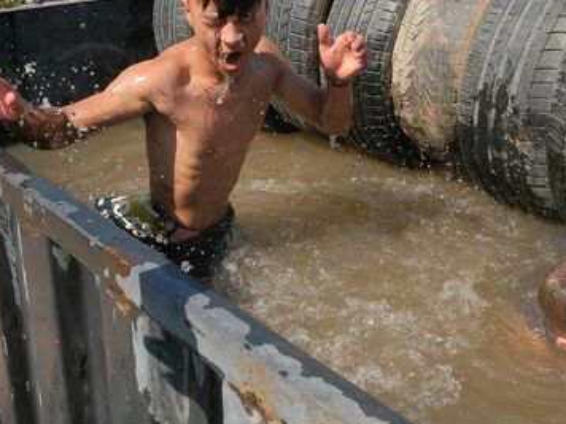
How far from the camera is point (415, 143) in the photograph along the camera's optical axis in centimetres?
448

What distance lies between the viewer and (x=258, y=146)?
5.16 metres

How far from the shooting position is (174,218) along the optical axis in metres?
3.40

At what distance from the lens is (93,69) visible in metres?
5.24

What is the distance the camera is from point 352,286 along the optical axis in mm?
3432

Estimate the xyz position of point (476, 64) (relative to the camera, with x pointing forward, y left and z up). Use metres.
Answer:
(3.87, -0.92, 0.70)

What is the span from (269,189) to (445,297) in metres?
1.48

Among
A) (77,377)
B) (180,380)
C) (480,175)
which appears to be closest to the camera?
(180,380)

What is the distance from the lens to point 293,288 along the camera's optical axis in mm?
3438

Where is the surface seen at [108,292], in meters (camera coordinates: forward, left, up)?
(1.43, 0.31, -0.14)

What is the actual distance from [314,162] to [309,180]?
0.94 ft

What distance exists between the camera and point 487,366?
9.43 feet

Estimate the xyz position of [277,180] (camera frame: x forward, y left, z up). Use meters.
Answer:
(4.63, 0.03, 0.18)

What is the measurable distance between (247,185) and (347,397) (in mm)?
3583

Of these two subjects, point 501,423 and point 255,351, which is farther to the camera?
point 501,423

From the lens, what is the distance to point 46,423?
184cm

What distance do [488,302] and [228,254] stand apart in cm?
113

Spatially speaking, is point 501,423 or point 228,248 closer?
point 501,423

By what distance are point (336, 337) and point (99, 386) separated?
1540 millimetres

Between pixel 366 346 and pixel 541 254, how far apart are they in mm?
1156

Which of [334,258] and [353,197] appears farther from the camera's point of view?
[353,197]

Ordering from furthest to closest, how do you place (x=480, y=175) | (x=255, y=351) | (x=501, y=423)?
(x=480, y=175) > (x=501, y=423) > (x=255, y=351)

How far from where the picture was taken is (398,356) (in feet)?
9.62
